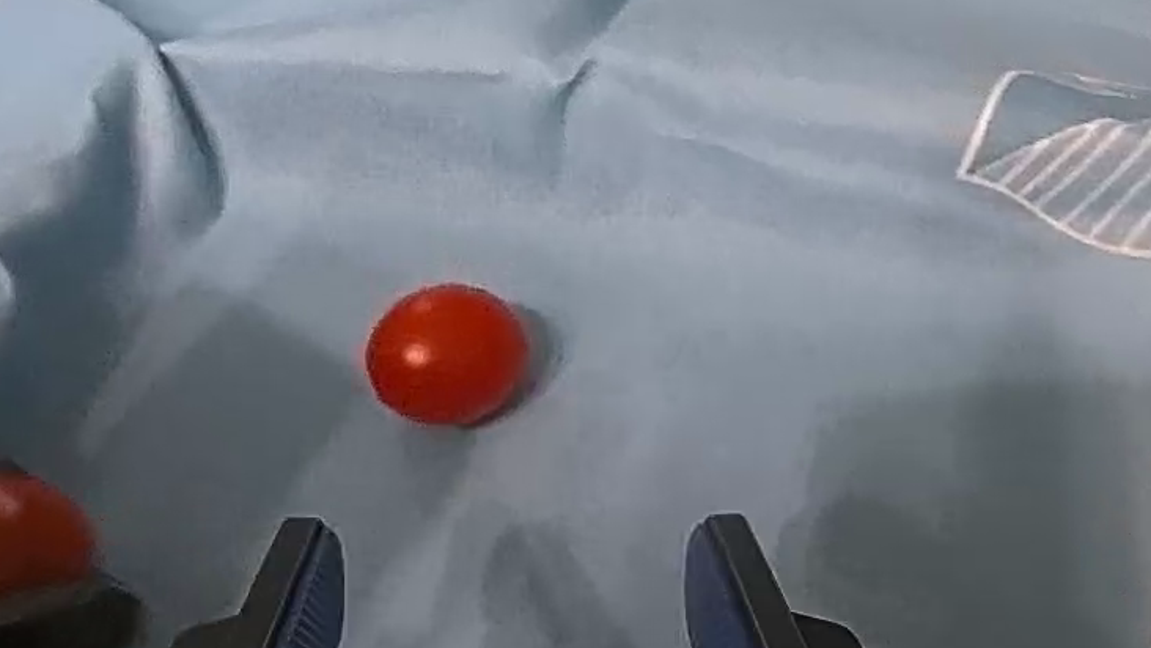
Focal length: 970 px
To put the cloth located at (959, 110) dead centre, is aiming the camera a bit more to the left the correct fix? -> No
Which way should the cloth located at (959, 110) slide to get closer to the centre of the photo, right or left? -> Left
